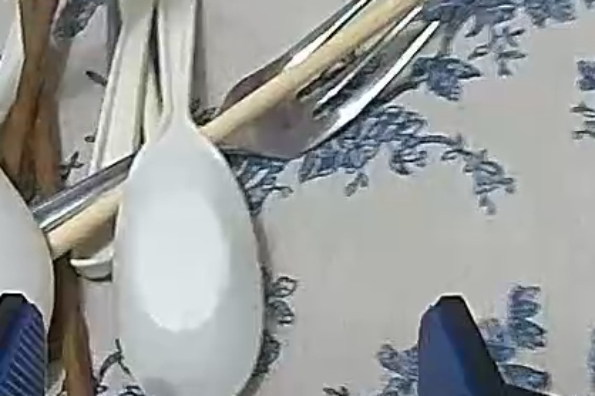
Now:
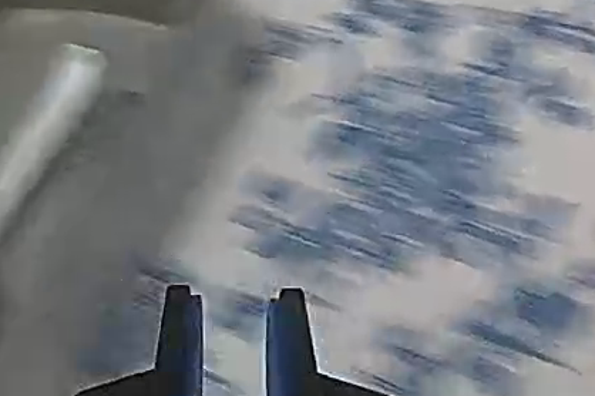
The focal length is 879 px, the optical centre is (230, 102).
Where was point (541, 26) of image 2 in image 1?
out of view
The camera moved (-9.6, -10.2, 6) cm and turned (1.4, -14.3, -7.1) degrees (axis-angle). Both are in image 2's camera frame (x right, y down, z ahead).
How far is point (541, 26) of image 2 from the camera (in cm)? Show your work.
Match in image 1: out of view, so can't triangulate
Estimated depth ≈ 29.5 cm
